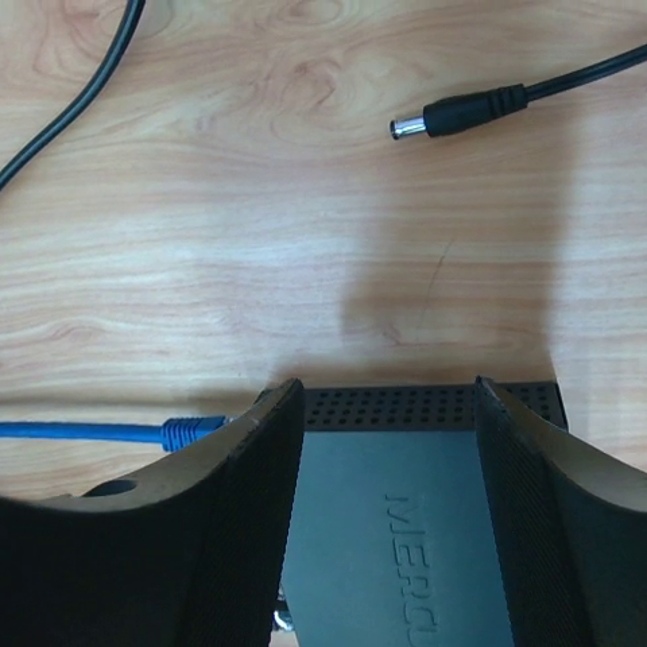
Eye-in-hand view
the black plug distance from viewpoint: 12.8 centimeters
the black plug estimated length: 3.5 centimeters
